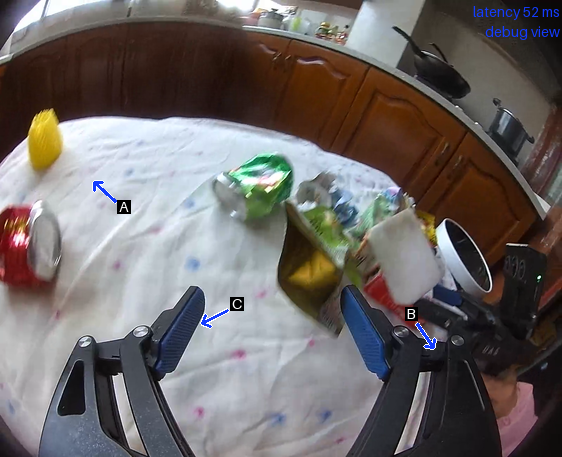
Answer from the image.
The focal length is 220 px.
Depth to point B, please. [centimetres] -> 5.9
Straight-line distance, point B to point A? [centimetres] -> 32.5
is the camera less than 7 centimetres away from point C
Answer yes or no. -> No.
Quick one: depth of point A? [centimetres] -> 19.3
